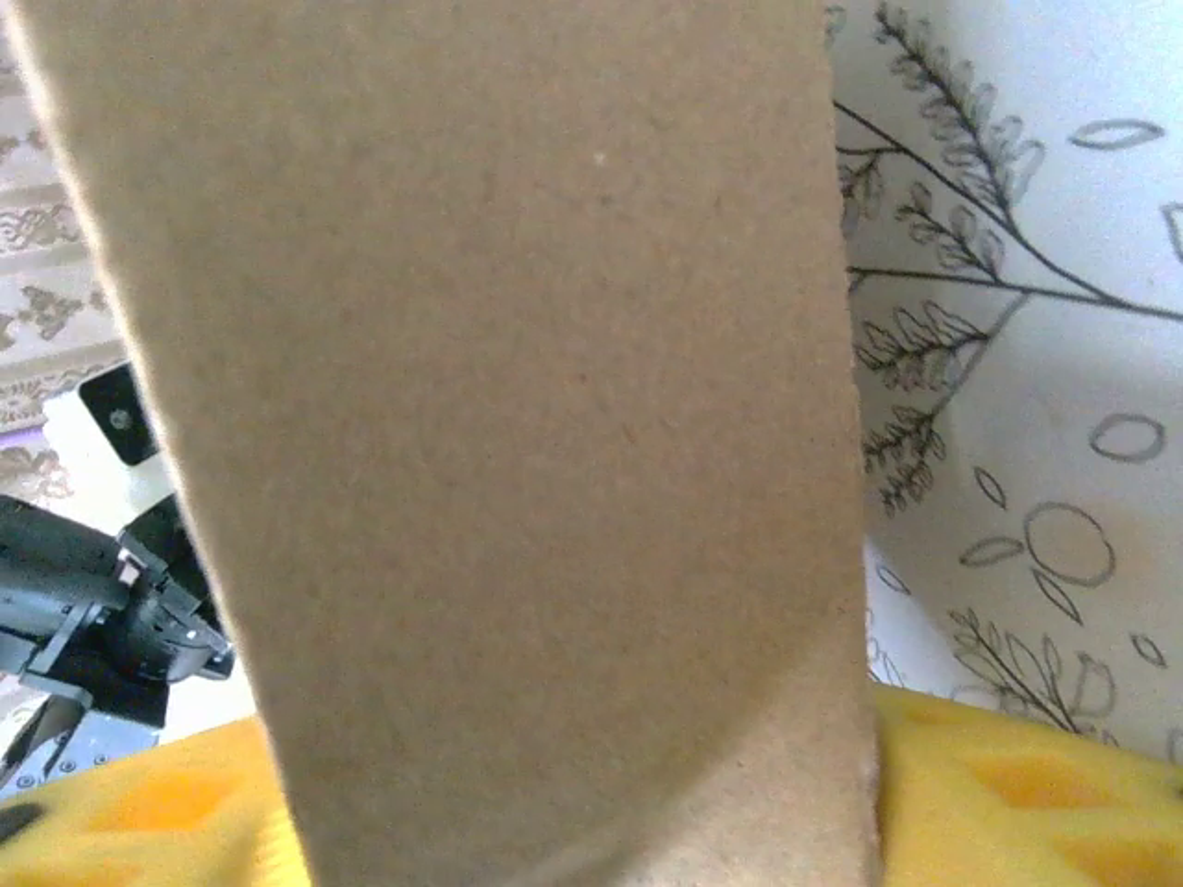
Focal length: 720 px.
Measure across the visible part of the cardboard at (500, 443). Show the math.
Actual size: about 5.4 cm
Endpoints: (165, 443), (854, 443)
Apparent size = 854 - 165 = 689 px
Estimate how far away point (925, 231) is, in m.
0.077
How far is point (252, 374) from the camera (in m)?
0.047
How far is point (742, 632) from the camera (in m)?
0.063
